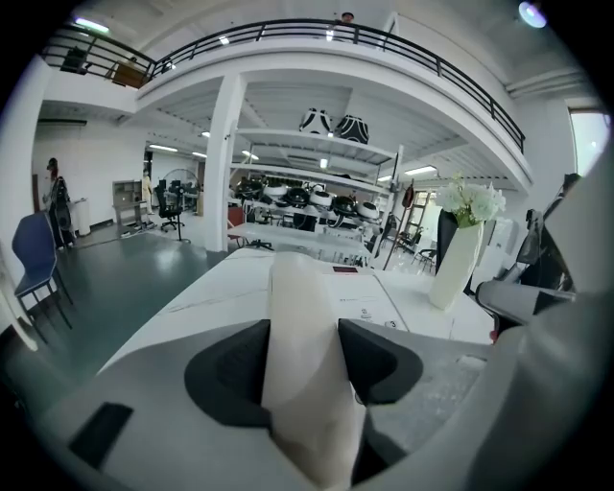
1. I need to know which of the spot at [231, 211] and the spot at [226, 157] is farther from the camera. Format: JSON
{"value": "spot at [231, 211]"}
2. Estimate the distance from the camera to the spot at [297, 204]. I need it in m. A rough figure will do. Format: JSON
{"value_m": 1.6}
3. What depth would a depth sensor at the camera report for the spot at [214, 206] (m)? A rough figure will do. Format: JSON
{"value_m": 1.6}
4. Estimate how far from the lens the spot at [366, 224] is. I need it in m. A rough figure will do. Format: JSON
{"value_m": 1.5}
5. Does the spot at [210, 151] fall at a range of less than 0.6 meters from the camera? Format: JSON
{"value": false}
6. Need depth of the spot at [206, 168] from the camera. I need it in m. A rough figure will do. Format: JSON
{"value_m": 1.4}
7. Using depth, how far is the spot at [210, 151] from the spot at [231, 211] (m)? A rough figure will do. Format: JSON
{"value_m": 0.8}
